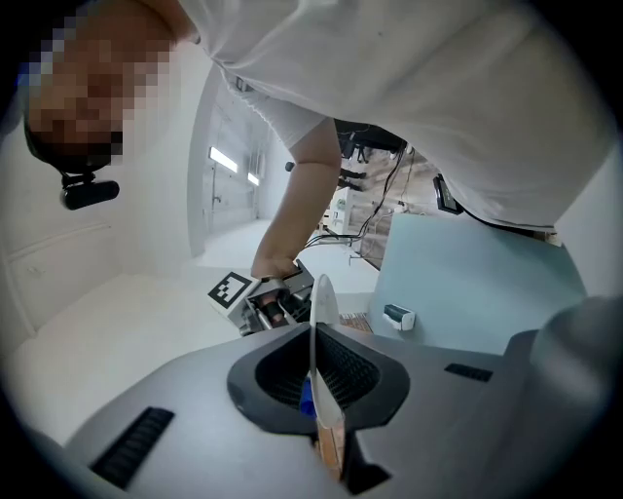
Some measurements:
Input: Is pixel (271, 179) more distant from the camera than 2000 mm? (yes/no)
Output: Yes.
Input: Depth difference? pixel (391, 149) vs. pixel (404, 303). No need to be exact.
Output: 1217 mm.
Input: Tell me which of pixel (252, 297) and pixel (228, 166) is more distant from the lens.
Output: Pixel (228, 166).
